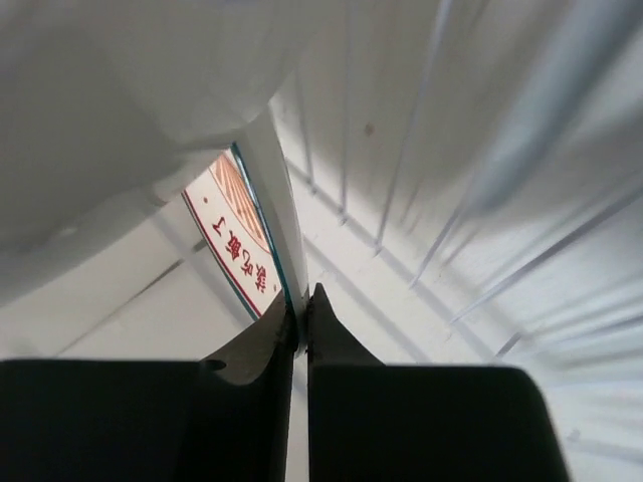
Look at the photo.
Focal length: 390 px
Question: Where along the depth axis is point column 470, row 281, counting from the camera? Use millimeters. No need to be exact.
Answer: The depth is 230 mm.

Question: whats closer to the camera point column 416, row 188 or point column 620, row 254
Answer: Point column 620, row 254 is the nearer one.

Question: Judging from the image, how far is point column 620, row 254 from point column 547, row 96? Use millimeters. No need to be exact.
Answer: Just about 62 mm.

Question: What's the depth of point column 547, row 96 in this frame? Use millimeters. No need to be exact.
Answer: It's roughly 117 mm from the lens.

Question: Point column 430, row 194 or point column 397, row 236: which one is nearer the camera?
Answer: I'd say point column 430, row 194.

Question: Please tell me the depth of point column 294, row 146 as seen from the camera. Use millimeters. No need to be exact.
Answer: 303 mm.

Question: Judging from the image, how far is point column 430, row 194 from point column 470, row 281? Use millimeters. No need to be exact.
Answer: Close to 64 mm.

